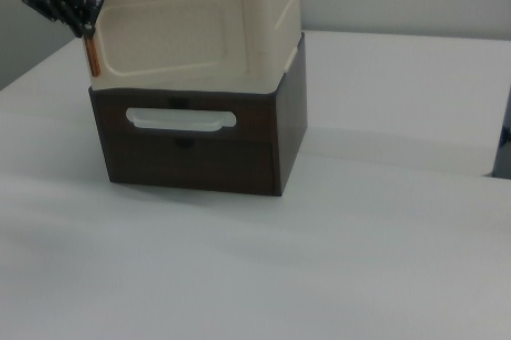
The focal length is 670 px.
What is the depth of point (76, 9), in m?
0.980
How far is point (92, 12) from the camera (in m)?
0.972
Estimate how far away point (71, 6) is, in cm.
96.8
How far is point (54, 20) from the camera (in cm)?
102.3
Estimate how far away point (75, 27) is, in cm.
103.9
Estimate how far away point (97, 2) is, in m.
0.954
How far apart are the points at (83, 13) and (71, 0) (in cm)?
5.4
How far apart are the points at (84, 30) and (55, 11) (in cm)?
5.7
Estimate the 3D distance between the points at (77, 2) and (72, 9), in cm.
1.6
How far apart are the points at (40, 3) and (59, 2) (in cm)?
4.5
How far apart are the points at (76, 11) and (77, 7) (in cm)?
1.9
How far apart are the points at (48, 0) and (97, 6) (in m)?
0.070
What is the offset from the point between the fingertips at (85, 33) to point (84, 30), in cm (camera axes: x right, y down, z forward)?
0.3, 0.1, -3.1
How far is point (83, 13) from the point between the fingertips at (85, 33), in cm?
5.2
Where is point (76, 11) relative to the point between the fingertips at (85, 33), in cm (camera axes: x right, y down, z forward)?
-0.3, -1.9, -6.8
